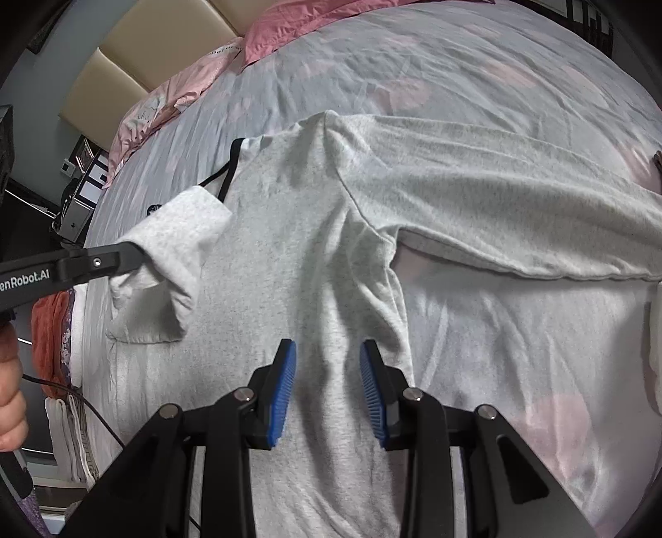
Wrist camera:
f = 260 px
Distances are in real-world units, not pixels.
| distance between the spot at (x=187, y=349) and the spot at (x=517, y=262) | 281 millimetres |
| range to the spot at (x=380, y=344) | 143 millimetres |
| the spot at (x=517, y=262) distance from viewpoint | 122 millimetres |
| the spot at (x=242, y=400) depth value | 73 millimetres |
| nearest to cam (the spot at (x=428, y=370)|the spot at (x=315, y=299)) | the spot at (x=428, y=370) |
| lens-to-spot at (x=540, y=295) distance | 111 millimetres |
| line length the spot at (x=242, y=400) to the spot at (x=540, y=295) | 162 millimetres |
| depth of the spot at (x=187, y=349) | 216 millimetres |
